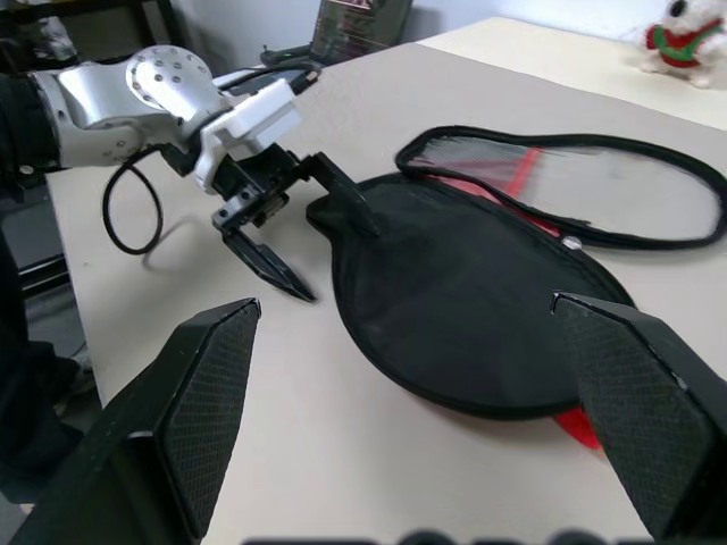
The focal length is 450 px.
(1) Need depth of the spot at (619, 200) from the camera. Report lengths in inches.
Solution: About 14.3 inches.
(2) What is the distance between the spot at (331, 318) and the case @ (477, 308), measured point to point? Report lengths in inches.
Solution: About 3.7 inches.
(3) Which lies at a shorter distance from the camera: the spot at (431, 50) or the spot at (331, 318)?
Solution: The spot at (331, 318).
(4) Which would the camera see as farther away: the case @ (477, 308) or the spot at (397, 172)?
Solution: The spot at (397, 172).
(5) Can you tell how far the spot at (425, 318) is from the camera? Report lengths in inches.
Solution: About 11.1 inches.
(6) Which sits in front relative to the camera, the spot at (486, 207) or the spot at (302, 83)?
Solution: The spot at (302, 83).
